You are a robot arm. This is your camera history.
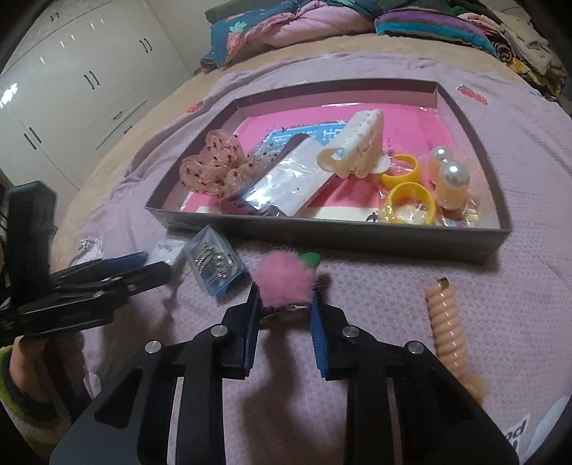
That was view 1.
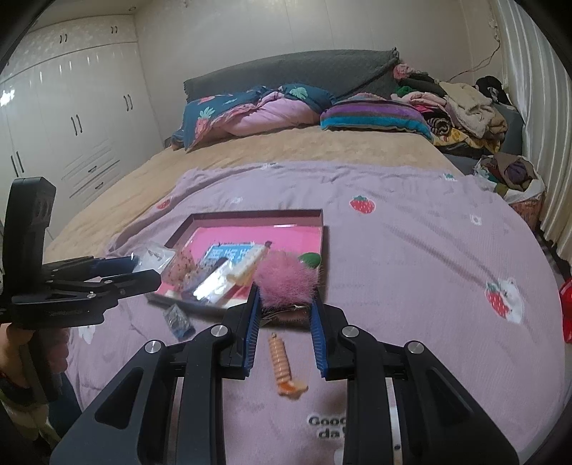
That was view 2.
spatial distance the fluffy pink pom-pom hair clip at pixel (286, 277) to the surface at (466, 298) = 308 mm
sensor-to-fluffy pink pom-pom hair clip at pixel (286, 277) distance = 109 mm
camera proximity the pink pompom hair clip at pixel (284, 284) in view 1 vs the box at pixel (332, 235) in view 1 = The pink pompom hair clip
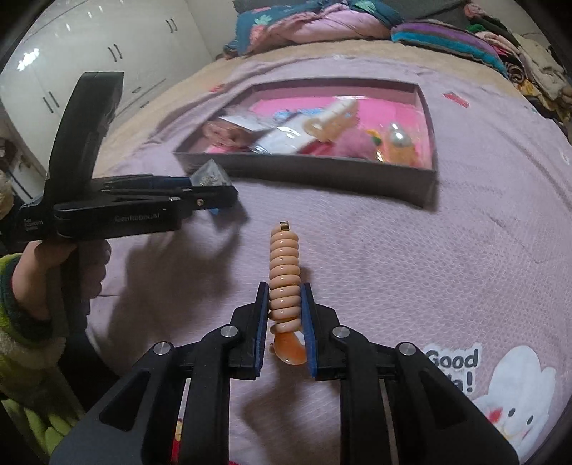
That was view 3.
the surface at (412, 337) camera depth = 108 mm
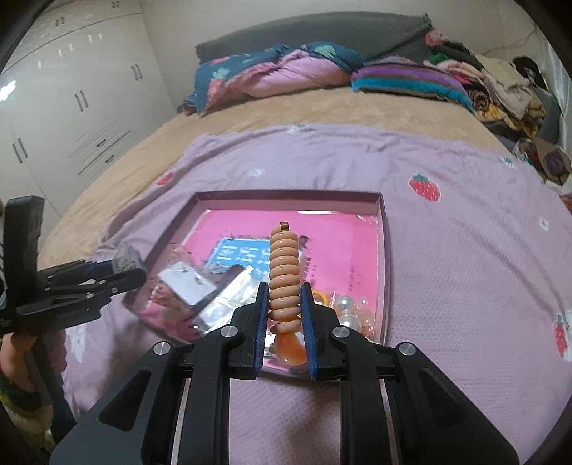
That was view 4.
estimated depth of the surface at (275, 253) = 134 mm
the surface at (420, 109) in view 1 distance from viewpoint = 201 mm
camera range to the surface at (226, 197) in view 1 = 180 mm
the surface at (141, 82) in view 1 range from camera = 1539 mm
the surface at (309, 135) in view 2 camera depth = 1048 mm
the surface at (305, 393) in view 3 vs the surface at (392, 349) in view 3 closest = The surface at (392, 349) in view 3
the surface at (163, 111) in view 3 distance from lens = 656 mm
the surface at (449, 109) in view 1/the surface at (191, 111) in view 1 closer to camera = The surface at (449, 109) in view 1
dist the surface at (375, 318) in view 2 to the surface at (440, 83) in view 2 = 2031 mm
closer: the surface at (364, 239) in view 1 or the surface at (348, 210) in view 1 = The surface at (364, 239) in view 1
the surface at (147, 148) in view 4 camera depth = 944 mm
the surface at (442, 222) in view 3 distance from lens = 143 mm
